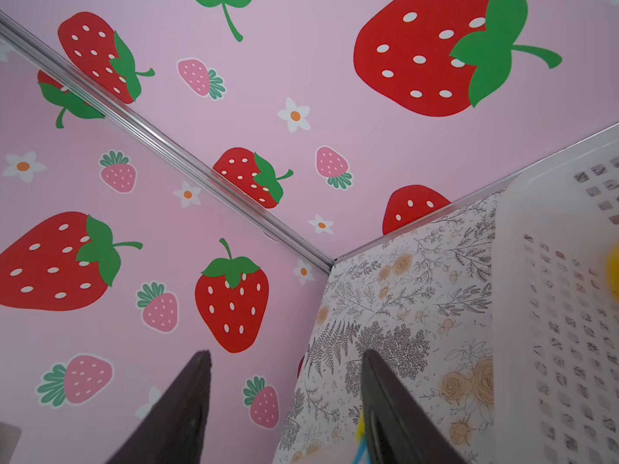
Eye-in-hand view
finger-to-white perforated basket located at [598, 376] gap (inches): 8.8
